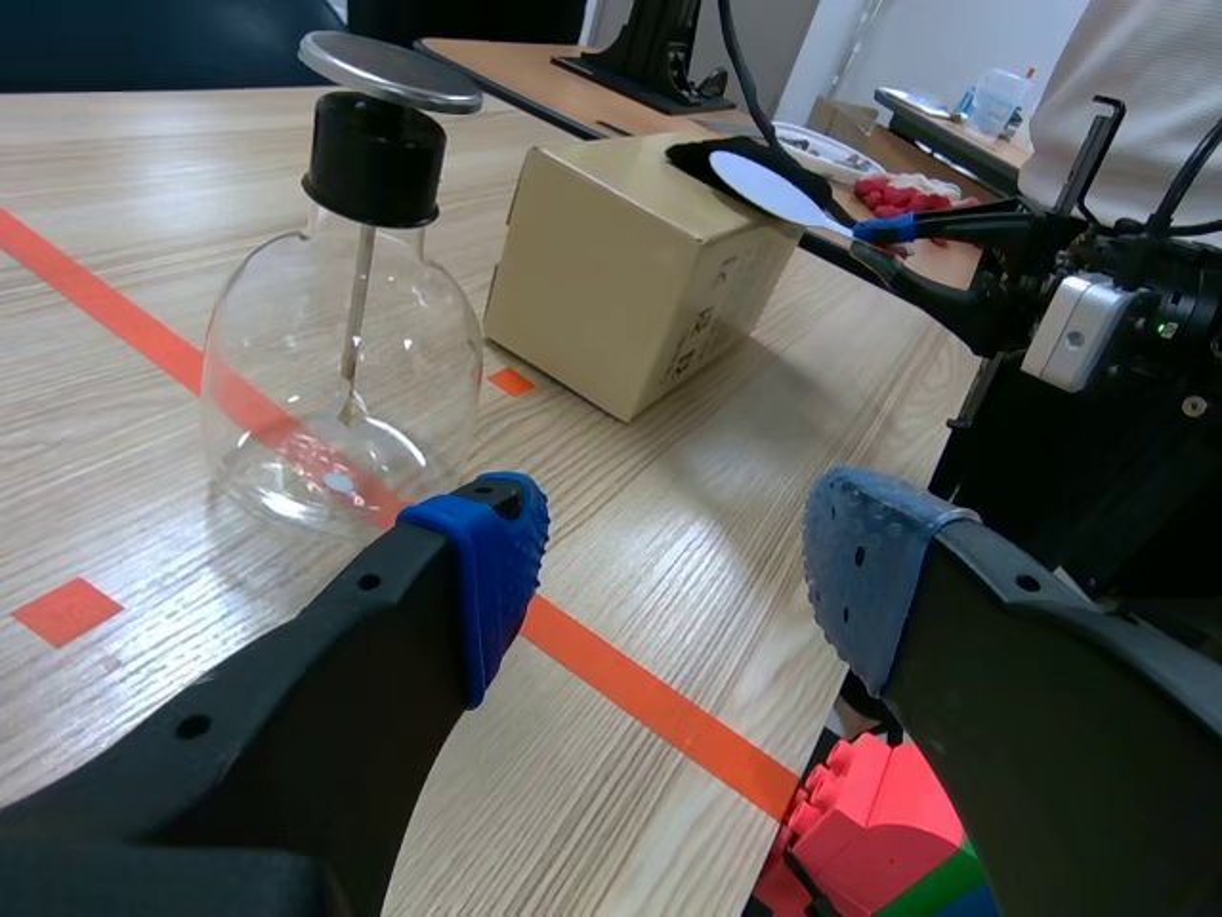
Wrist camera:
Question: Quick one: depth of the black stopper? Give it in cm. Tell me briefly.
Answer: Looks like 20.8 cm.

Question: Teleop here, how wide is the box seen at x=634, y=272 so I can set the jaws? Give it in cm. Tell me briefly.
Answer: About 12.3 cm across.

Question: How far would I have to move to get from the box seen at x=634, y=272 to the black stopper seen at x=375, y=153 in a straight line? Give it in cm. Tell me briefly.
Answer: approx 15.7 cm

